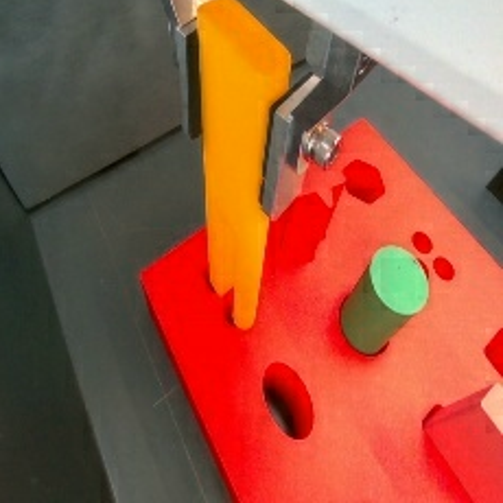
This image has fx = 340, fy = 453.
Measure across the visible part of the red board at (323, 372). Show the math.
Actual size ≈ 23.0 cm
Opposite edges: (213, 449), (490, 258)
Size in the image = sqrt((490 - 213)^2 + (449 - 258)^2) = 336 px
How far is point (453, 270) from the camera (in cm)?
25.2
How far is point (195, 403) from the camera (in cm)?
21.0
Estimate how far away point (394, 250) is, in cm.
19.9
